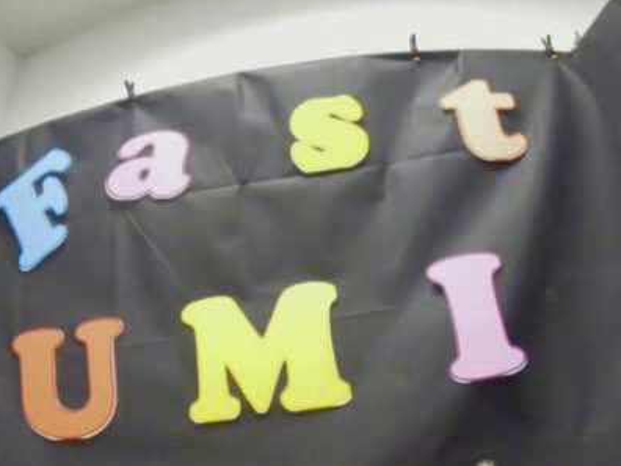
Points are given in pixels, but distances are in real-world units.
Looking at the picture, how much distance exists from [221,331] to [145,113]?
87.7 centimetres

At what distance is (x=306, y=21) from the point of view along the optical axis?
6.156 feet

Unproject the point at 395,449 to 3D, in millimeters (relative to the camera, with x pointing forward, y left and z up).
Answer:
(902, -165, -480)

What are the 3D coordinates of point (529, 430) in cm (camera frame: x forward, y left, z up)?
(87.5, -44.1, -43.6)

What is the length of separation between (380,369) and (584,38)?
4.125ft

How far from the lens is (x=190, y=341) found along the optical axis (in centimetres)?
112.1

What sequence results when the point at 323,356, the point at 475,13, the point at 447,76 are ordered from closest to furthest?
1. the point at 323,356
2. the point at 447,76
3. the point at 475,13

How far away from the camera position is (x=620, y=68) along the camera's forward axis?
110.4cm

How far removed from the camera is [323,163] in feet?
4.341

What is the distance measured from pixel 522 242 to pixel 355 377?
1.652 ft

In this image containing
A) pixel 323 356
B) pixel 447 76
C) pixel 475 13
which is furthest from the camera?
pixel 475 13

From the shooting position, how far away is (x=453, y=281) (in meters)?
1.054

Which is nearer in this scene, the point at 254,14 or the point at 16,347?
the point at 16,347

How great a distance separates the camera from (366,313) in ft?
3.569

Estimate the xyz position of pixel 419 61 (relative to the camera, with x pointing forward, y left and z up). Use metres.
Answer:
(1.484, -0.311, 0.623)

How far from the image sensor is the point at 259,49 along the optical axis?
1859 millimetres

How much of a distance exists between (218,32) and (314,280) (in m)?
1.411

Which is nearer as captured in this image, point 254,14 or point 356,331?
point 356,331

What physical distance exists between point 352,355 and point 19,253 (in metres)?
1.043

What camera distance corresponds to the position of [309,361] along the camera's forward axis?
3.452ft

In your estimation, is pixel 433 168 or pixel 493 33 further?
pixel 493 33

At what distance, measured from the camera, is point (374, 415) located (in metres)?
0.954

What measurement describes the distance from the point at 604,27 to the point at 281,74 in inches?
37.56
